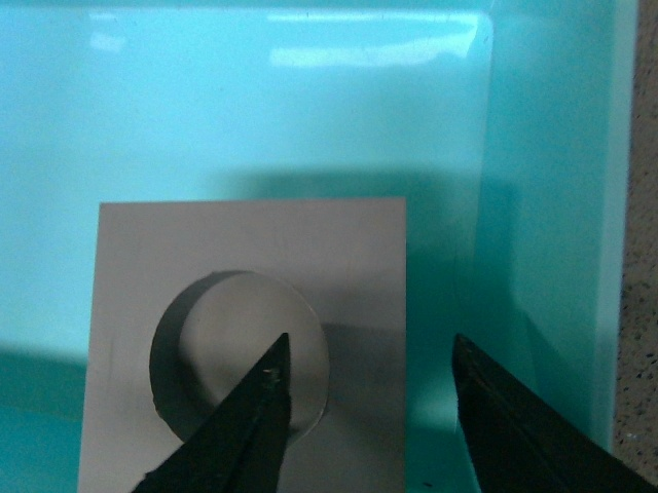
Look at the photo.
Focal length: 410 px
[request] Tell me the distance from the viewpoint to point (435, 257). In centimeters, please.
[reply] It's roughly 18.1 centimeters from the lens.
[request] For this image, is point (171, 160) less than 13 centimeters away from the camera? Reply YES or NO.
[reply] NO.
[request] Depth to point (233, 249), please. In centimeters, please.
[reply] The depth is 11.2 centimeters.
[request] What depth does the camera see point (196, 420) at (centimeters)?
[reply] About 11.7 centimeters.
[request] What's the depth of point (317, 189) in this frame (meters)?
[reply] Maybe 0.192 meters.
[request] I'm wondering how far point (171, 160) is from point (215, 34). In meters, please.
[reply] Close to 0.069 meters.
